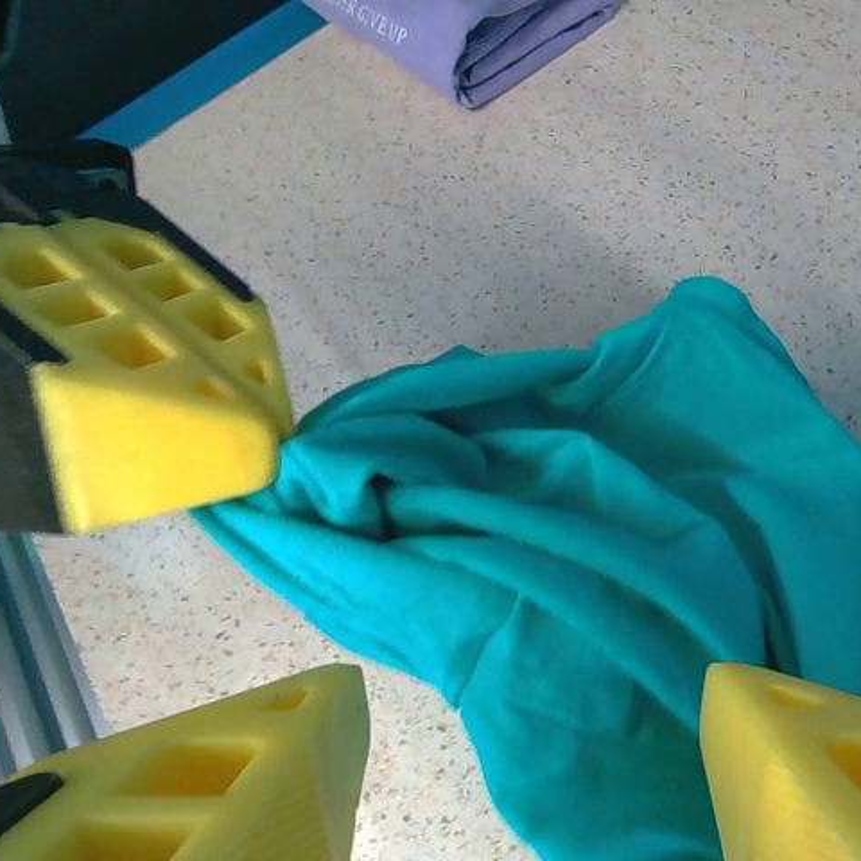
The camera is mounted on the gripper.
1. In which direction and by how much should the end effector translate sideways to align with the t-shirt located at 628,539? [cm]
2.0 cm right
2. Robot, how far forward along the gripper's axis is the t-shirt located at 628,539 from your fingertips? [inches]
About 2.0 in
